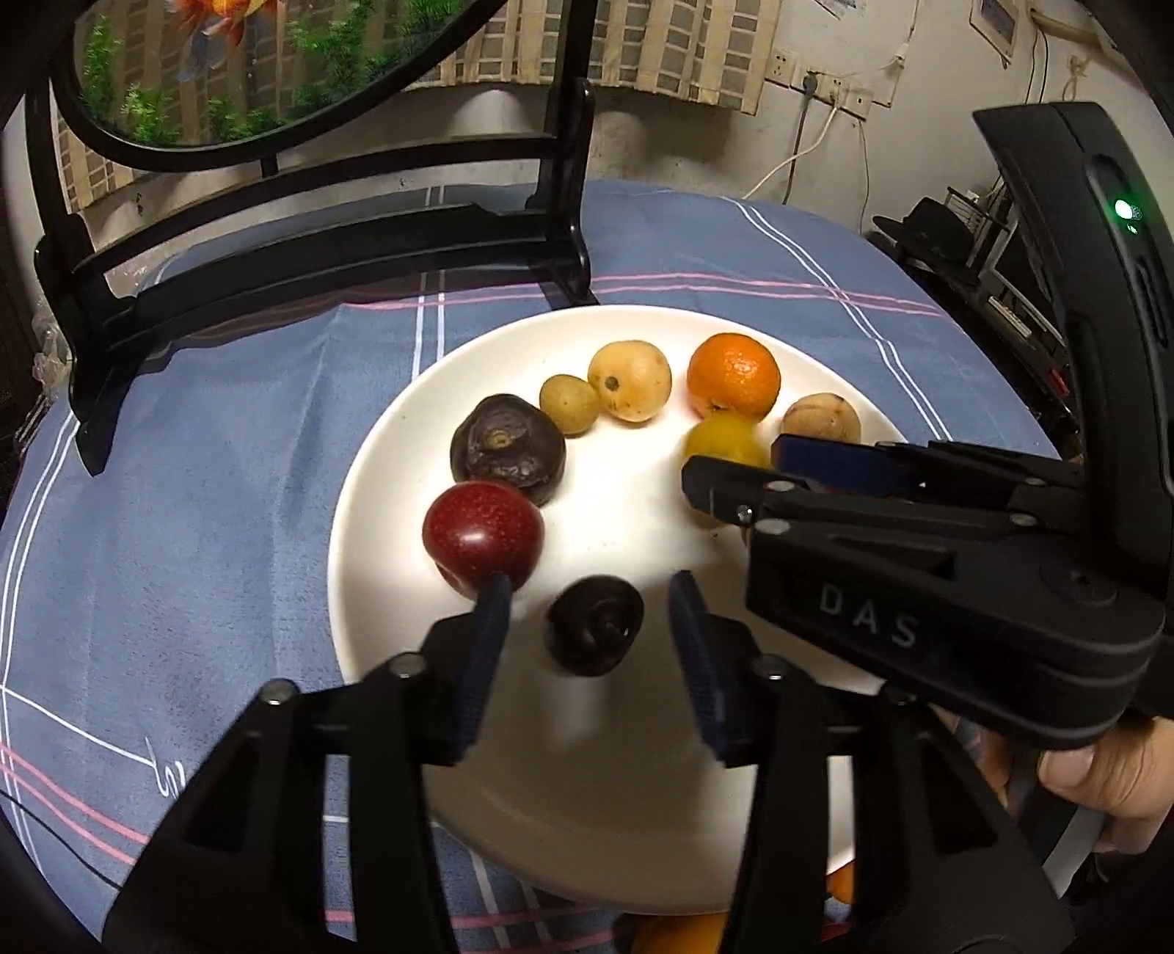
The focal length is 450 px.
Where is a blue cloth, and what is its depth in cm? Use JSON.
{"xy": [250, 445], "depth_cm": 17.3}
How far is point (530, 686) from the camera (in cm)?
13.4
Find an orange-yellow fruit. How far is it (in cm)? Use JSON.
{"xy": [735, 372], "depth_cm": 18.8}
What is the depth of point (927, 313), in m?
0.328
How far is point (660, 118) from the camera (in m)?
0.704
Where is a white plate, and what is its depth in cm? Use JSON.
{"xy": [588, 787], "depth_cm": 11.4}
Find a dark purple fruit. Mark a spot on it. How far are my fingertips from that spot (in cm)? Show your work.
Where the fingertips would meet: pixel (585, 582), depth ≈ 13.1 cm
Dark purple fruit: pixel (593, 621), depth ≈ 12.8 cm
Ahead = object depth - fingertip depth = 12.8 - 13.1 = -0.3 cm
Right of the fingertips ≈ 0.2 cm
Down from the fingertips ≈ 1.1 cm
Total distance = √(ahead² + right² + down²) = √((-0.3)² + 0.2² + 1.1²) = 1.2 cm
